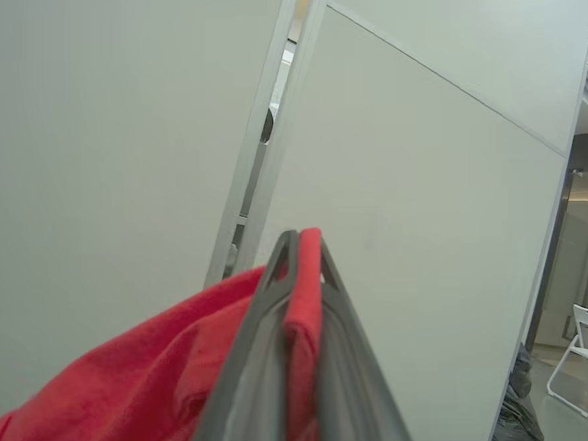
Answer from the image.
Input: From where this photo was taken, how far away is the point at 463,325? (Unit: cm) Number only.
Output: 96.1
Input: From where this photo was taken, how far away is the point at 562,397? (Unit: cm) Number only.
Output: 257.2
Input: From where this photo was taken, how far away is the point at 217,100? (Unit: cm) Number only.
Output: 60.3
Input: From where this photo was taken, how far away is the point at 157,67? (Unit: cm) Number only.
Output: 54.9
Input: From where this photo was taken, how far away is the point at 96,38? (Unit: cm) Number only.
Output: 50.1
